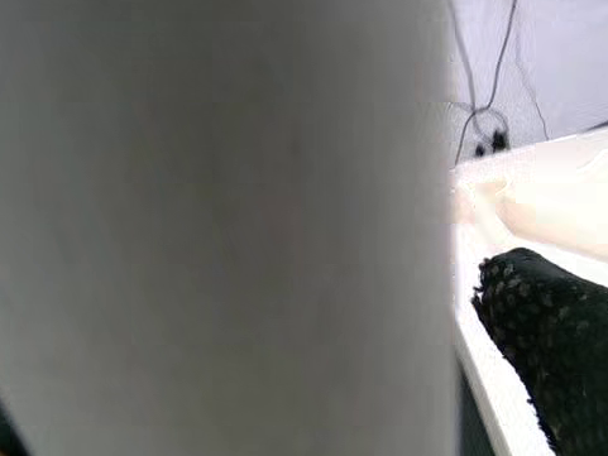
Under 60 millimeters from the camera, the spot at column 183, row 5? yes
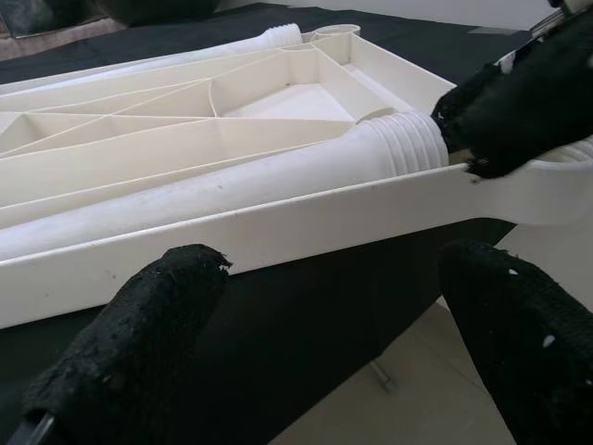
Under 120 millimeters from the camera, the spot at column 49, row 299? no
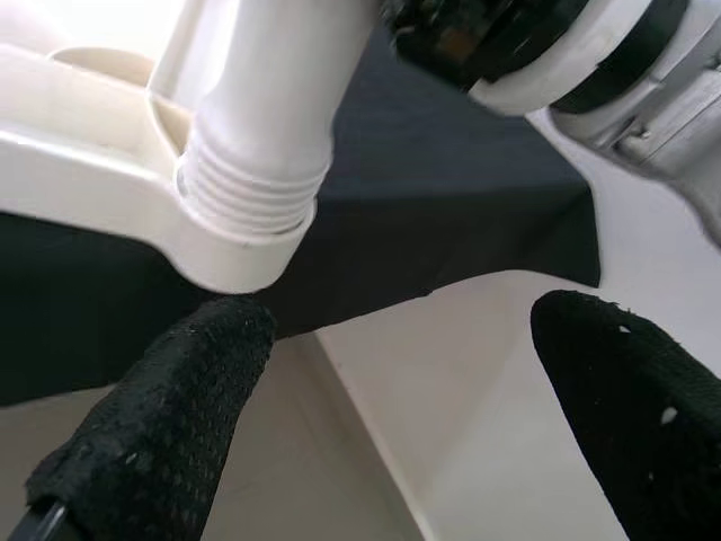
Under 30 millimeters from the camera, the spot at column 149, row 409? no
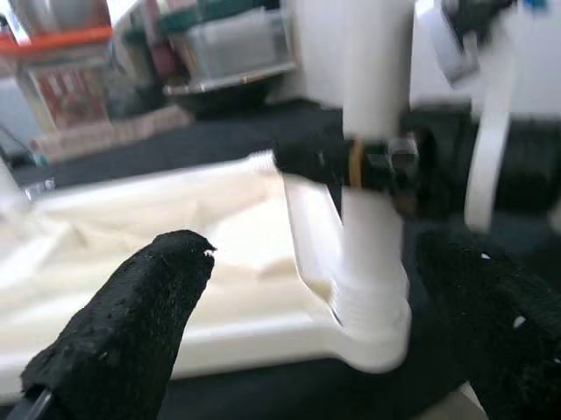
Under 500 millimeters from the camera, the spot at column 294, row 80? no
